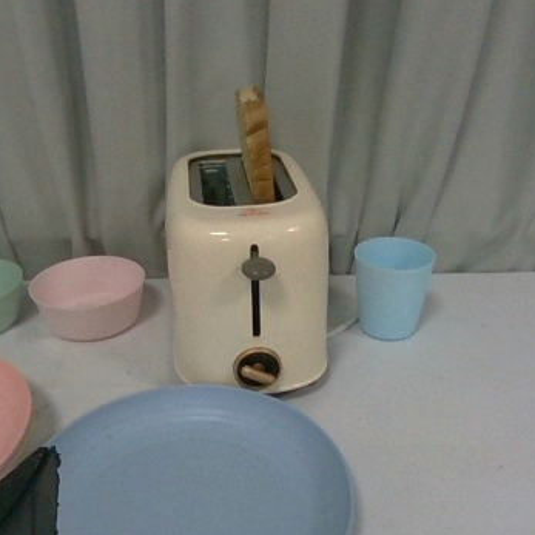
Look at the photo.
Measured sideways from the fingers, the position of the blue plate at x=205, y=520 is 2.8 cm left.
From the end effector fingertips to the toaster at x=250, y=262 it is 35.4 cm.
For the fingers to point right at the blue plate at x=205, y=520, the wrist-cam view says move down.
Along where the gripper points, the separation between its tips and the blue plate at x=205, y=520 is 21.2 cm.
